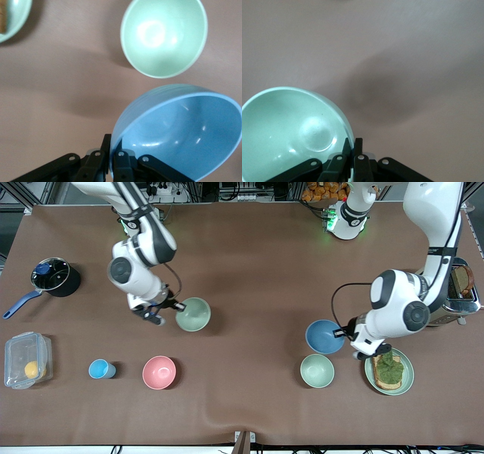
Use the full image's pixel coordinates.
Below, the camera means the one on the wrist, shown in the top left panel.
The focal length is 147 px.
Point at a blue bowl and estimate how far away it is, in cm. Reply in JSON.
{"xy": [181, 133], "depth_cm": 19.4}
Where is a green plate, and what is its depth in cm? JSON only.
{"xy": [15, 18], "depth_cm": 23.9}
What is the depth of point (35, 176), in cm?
9.1
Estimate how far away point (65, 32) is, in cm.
26.1
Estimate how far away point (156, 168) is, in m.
0.100
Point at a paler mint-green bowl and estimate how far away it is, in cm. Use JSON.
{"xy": [164, 38], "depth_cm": 27.0}
